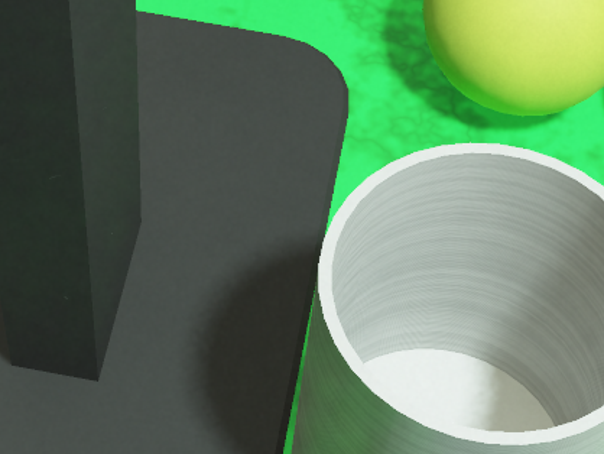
Ranking the spot at pixel x=33, y=86 and the mug at x=486, y=343 by distance from the camera, which comes out farther? -> mug at x=486, y=343
Ranking the spot at pixel x=39, y=349 and the spot at pixel x=322, y=84 by distance from the camera, which comes out farther? -> spot at pixel x=322, y=84
please estimate depth for the spot at pixel x=223, y=275
(in m) Digits only. -> 0.473
Guess how far the ball at x=531, y=7 is from the lens. (in m) Digits only. -> 0.475
The spot at pixel x=314, y=148 — depth, in m? Digits only. -> 0.501
How far into the scene is the spot at pixel x=265, y=46, counting from the camera, in m? Digits only. -> 0.523
The spot at pixel x=528, y=142 is less than 1.2 metres from camera, true? True or false? -> true
